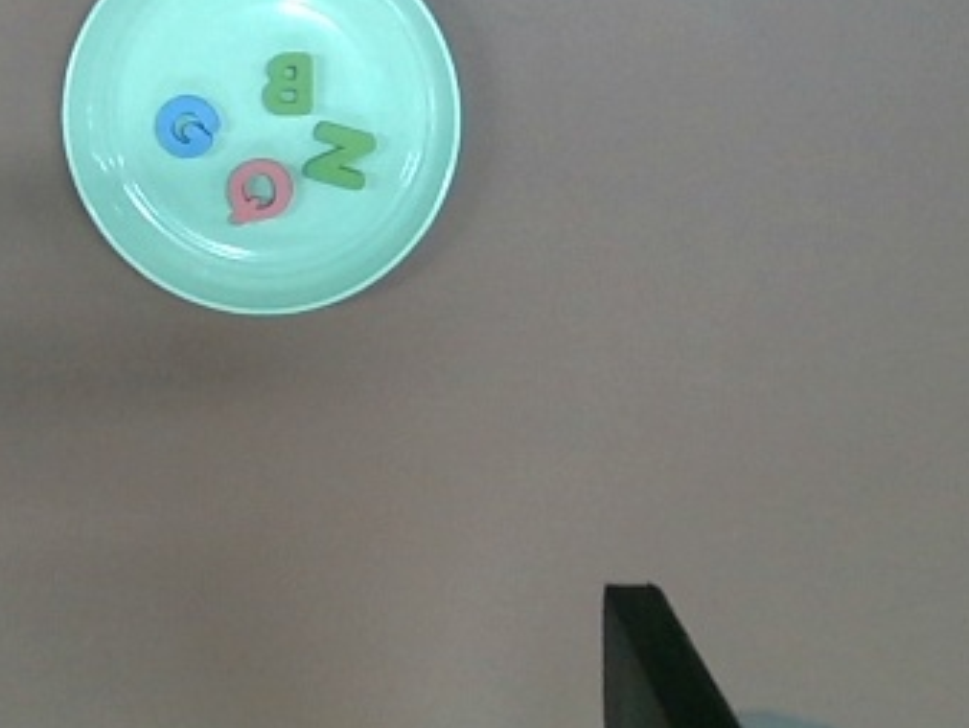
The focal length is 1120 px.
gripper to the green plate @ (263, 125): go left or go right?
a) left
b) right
a

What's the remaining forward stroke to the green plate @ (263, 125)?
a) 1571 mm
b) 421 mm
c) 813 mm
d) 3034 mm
b

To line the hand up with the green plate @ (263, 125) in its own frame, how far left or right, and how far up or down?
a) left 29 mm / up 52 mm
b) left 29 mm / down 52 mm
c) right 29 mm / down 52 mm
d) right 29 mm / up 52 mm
a

